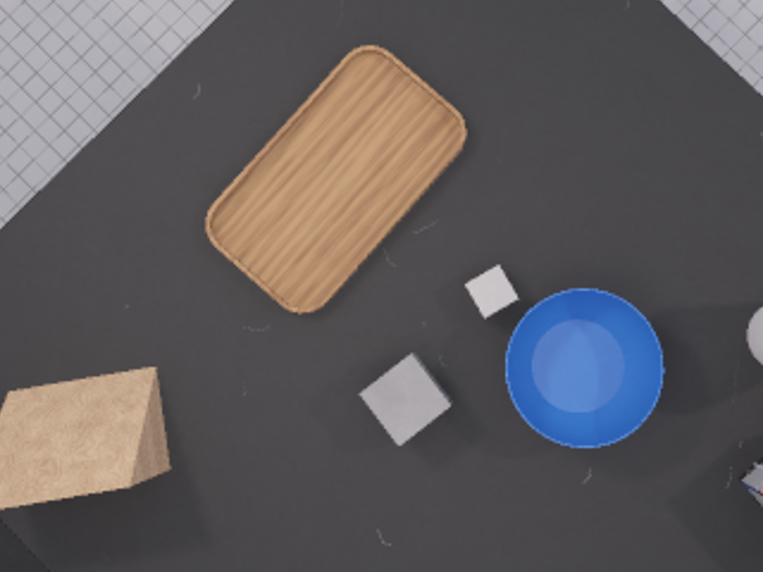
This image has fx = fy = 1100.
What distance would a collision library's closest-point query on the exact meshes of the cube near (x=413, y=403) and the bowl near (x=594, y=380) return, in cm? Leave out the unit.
4
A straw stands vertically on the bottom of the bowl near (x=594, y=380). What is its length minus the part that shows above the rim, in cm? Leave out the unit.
5
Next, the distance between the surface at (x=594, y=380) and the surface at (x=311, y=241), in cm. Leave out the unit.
23
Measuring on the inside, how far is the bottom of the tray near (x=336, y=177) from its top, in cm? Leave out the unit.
1
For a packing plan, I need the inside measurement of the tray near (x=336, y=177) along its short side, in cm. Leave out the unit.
10
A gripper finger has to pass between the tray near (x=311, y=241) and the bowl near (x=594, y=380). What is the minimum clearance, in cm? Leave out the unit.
12
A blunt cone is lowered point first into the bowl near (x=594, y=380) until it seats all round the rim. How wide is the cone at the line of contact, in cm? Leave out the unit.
10
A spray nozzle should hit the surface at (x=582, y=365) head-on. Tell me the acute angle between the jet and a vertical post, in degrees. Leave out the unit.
0
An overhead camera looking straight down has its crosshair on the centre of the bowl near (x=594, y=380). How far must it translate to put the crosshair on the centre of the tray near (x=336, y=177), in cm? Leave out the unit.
22
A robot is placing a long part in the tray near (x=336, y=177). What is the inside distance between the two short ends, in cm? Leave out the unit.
18
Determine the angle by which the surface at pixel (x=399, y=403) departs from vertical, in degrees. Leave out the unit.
90
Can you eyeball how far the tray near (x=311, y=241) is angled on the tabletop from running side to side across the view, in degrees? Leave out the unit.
49
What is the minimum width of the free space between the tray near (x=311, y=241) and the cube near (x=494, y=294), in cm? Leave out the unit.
7
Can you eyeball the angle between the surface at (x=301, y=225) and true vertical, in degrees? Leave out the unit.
90
